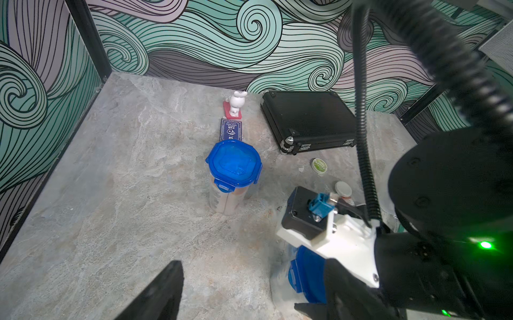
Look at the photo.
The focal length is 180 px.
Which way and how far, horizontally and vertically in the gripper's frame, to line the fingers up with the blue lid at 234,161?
29 millimeters to the left / 40 millimeters down
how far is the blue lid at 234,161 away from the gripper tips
Approximately 202 millimeters
